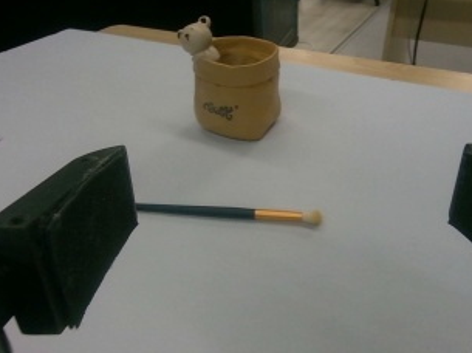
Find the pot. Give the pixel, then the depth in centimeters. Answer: <237, 90>, 28.8 cm
